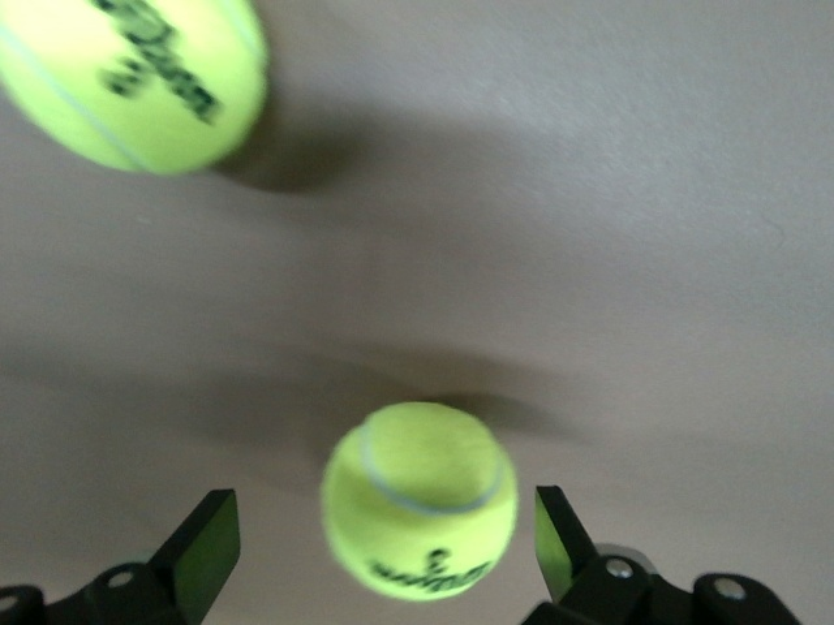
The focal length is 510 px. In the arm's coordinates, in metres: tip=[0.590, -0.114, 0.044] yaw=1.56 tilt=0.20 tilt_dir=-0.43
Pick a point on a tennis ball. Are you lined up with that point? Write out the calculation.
Tennis ball: at (420, 499)
Going straight down, the gripper lands at: (386, 497)
Offset right in the picture ≈ 0.011 m
Offset up in the picture ≈ 0.005 m
Picture right, in the arm's axes = (cos(yaw), sin(yaw)) = (cos(1.56), sin(1.56)) = (0.011, 1.000)
Picture up, in the arm's axes = (-sin(yaw), cos(yaw)) = (-1.000, 0.011)
Move = offset right × picture right + offset up × picture up = 0.011 × (0.011, 1.000) + 0.005 × (-1.000, 0.011) = (-0.005, 0.011) m
Target = tip + move = (0.590, -0.114) + (-0.005, 0.011) = (0.585, -0.103) m
Length of the move = √((-0.005)² + 0.011²) = 0.012 m
Lined up (within 0.02 m)? 0.012 < 0.02, so yes
